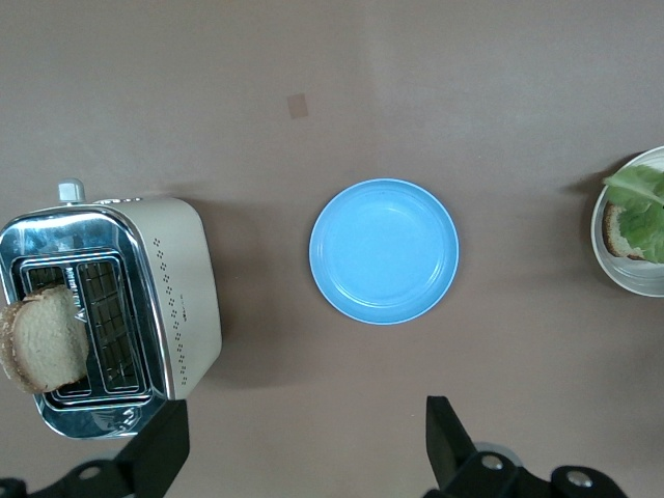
To group a napkin with the cream-and-chrome toaster near <130, 256>, which side of the photo, left or right, should it be placed on? -> left
With scissors working up from the picture's bottom, which of the cream-and-chrome toaster near <130, 256> or the bread near <45, 348> do they reach first? -> the bread
